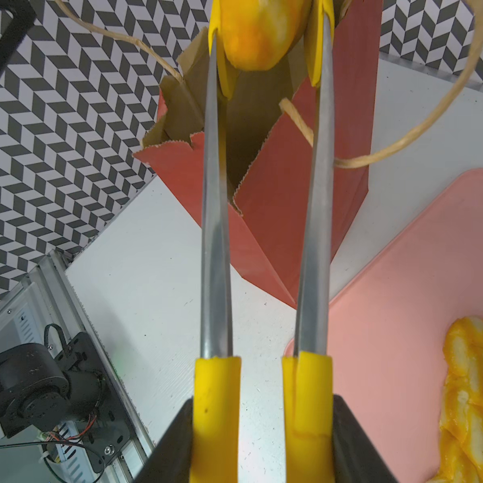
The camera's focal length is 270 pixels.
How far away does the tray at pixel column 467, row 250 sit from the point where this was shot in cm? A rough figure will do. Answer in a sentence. I'd estimate 34cm.
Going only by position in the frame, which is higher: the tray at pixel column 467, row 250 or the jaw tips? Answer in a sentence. In the frame, the tray at pixel column 467, row 250 appears higher than the jaw tips.
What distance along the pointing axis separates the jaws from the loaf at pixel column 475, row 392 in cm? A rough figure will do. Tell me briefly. Around 13cm to go.
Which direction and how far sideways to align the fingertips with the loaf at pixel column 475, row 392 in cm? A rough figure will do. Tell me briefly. Probably 24cm to the right.
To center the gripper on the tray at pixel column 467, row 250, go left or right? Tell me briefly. Going by the photo, right.
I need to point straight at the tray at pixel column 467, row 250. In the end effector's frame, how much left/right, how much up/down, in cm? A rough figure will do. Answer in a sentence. It's 28cm to the right and 7cm down.
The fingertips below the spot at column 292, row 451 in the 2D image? No.
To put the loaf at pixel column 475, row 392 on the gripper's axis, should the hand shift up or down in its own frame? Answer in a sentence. Move the gripper down.
